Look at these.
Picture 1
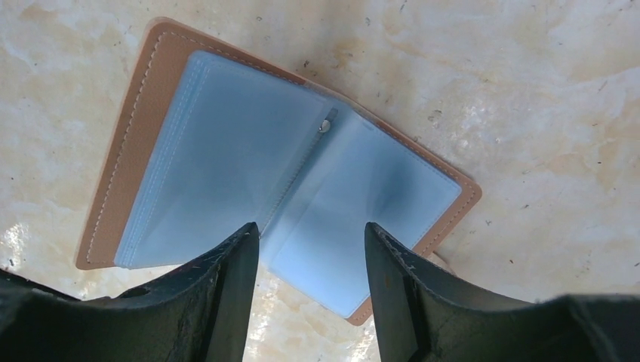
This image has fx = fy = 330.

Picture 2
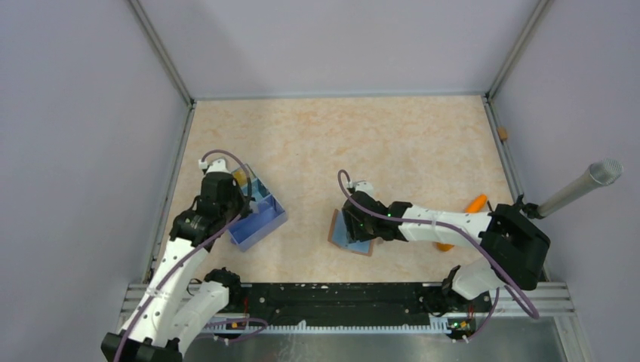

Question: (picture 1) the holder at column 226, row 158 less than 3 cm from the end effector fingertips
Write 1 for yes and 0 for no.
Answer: 0

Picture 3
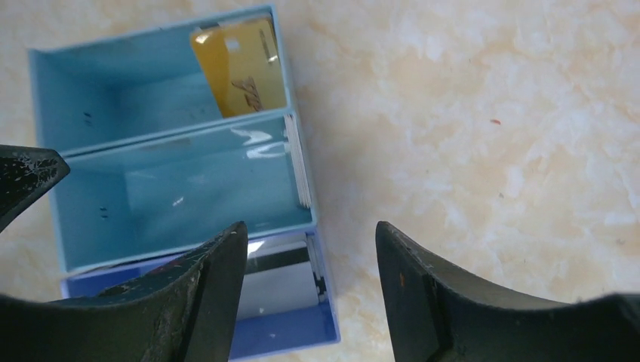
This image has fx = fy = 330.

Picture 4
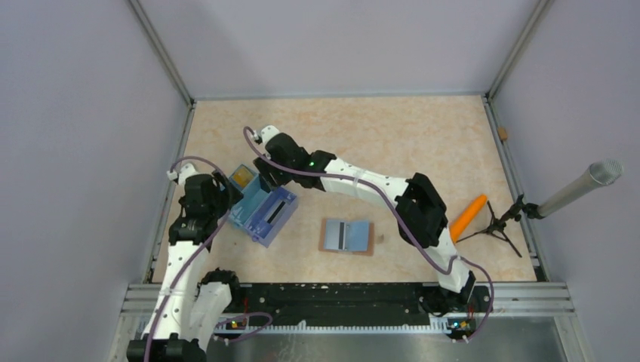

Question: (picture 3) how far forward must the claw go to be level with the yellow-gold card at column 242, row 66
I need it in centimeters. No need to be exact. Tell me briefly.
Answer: Looks like 13 cm.

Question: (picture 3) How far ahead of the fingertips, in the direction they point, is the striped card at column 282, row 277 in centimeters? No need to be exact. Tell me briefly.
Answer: 3 cm in the pointing direction.

